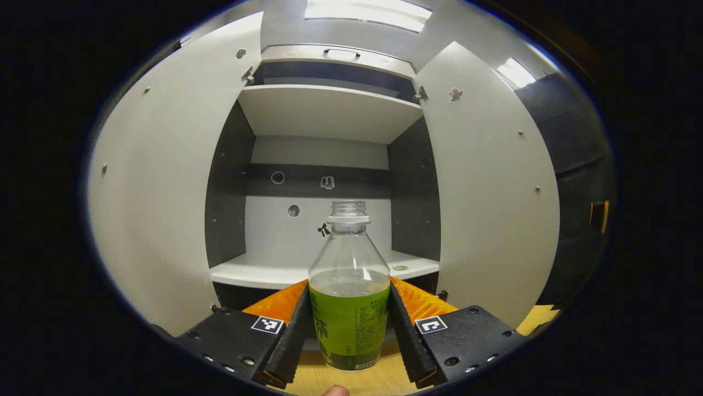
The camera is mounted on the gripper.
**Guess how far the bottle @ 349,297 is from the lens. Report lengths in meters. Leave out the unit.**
0.09

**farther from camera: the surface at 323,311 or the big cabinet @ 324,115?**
big cabinet @ 324,115

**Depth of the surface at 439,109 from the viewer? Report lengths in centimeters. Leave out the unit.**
33

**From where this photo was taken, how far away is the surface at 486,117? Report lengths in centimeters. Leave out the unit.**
21

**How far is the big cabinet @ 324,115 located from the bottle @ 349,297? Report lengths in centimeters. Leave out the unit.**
48

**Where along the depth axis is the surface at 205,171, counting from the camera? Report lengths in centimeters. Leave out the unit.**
20

